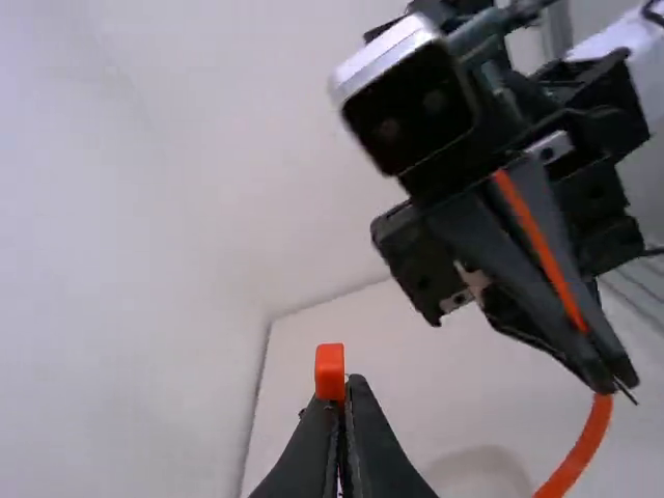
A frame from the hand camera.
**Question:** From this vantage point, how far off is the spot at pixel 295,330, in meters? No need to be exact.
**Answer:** 0.97 meters

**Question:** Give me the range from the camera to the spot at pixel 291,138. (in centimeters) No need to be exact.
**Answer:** 85 centimeters

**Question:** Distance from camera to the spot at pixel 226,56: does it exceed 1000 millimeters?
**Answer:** No

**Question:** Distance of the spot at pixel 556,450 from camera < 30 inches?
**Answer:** Yes

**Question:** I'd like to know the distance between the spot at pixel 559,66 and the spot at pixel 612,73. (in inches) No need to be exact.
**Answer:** 2 inches

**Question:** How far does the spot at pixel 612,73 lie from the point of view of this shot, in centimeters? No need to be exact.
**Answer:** 23 centimeters

